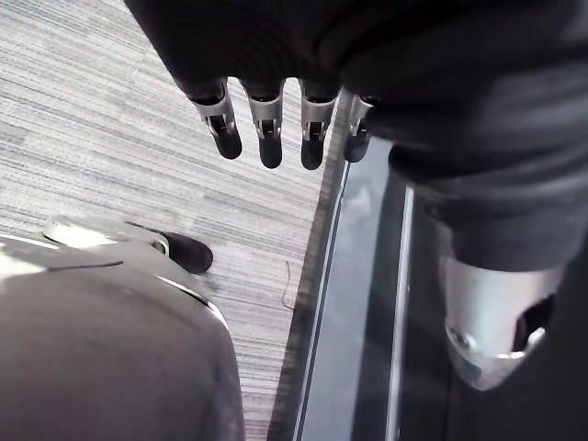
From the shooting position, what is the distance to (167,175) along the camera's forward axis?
57.3 centimetres

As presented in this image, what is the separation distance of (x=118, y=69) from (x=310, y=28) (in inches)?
26.84

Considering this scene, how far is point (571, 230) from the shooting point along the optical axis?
0.203ft

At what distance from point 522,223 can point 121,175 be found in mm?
629

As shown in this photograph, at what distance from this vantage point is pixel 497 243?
67 mm

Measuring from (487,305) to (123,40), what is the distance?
0.76m

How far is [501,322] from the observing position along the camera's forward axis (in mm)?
80

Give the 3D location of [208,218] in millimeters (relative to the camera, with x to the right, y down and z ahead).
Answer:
(-200, -22, 594)

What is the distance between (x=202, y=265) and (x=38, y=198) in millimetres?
298

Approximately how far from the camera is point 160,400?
3.62 inches

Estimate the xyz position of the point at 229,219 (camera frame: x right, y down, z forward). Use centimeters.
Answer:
(-16.0, -2.1, 61.1)

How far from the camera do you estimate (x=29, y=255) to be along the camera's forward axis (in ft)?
0.42

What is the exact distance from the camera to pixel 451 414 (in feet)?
1.86

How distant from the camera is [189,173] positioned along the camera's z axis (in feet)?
1.94

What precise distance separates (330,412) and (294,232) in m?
0.36

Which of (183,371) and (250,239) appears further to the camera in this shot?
(250,239)

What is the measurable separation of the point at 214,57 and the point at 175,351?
0.347 feet

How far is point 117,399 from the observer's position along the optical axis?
8.2 cm

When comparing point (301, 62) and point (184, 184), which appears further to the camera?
point (184, 184)

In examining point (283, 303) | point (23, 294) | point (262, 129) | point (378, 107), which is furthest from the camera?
point (283, 303)

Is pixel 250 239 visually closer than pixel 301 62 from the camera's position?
No

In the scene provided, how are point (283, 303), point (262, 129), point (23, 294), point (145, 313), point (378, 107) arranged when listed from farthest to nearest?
point (283, 303)
point (262, 129)
point (145, 313)
point (23, 294)
point (378, 107)

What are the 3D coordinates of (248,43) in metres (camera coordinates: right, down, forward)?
(-0.013, -0.046, 0.070)
